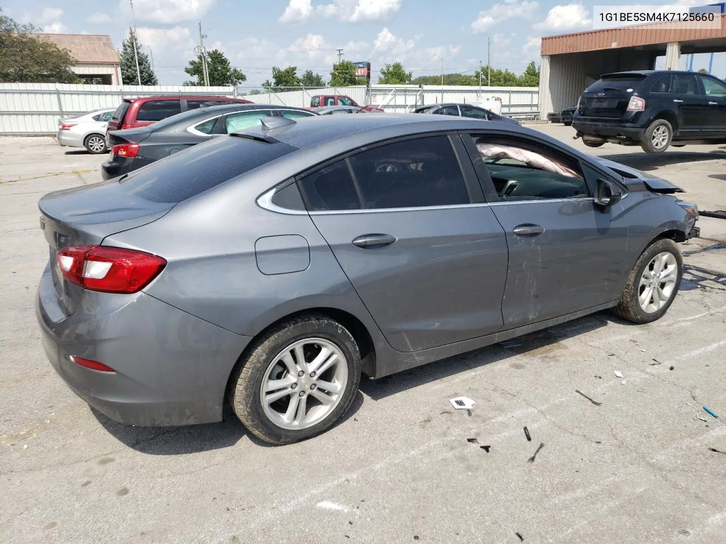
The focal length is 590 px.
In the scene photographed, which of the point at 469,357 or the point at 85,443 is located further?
the point at 469,357

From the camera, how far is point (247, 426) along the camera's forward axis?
2.94m

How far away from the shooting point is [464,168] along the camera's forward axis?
140 inches

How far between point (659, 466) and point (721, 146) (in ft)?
61.7

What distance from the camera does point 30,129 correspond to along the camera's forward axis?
28.4m

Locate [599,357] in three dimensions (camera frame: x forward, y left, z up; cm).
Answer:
(416, -168, -61)

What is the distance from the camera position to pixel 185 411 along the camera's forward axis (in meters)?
2.77

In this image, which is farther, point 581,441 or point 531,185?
point 531,185

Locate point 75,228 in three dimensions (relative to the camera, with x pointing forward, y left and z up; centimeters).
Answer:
(274, 134, 20)

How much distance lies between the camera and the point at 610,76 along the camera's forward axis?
13312 mm

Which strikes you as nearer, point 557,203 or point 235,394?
point 235,394

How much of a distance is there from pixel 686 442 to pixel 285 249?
237 centimetres

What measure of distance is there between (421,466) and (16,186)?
12.4 metres

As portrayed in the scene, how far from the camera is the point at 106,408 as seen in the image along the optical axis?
2713 mm

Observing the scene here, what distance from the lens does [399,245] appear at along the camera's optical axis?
3164 millimetres

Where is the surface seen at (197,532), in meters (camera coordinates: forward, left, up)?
(2.47, 0.70, -1.10)

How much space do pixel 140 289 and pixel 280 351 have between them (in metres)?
0.72

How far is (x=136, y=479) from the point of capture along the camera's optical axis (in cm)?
282

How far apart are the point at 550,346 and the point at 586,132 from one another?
10.6 metres

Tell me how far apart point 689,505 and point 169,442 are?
2.56 meters

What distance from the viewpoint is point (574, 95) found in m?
33.8

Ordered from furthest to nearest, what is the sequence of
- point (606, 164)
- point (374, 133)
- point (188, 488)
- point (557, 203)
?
1. point (606, 164)
2. point (557, 203)
3. point (374, 133)
4. point (188, 488)

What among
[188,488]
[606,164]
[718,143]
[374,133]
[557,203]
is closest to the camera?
[188,488]
